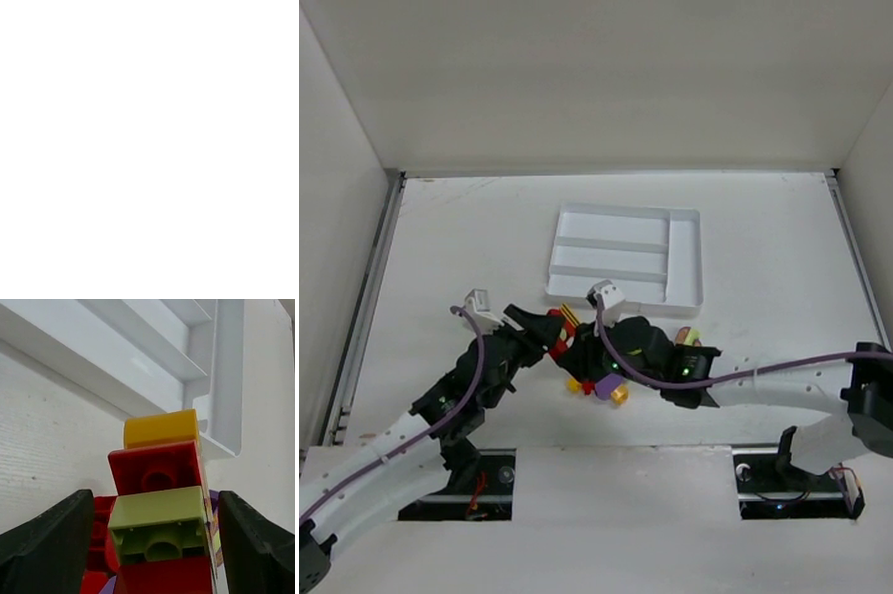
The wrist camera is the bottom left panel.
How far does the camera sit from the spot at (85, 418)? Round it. 33 centimeters.
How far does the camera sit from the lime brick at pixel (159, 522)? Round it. 12 centimeters.
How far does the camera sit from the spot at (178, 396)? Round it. 44 centimeters.
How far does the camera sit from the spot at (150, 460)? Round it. 14 centimeters.
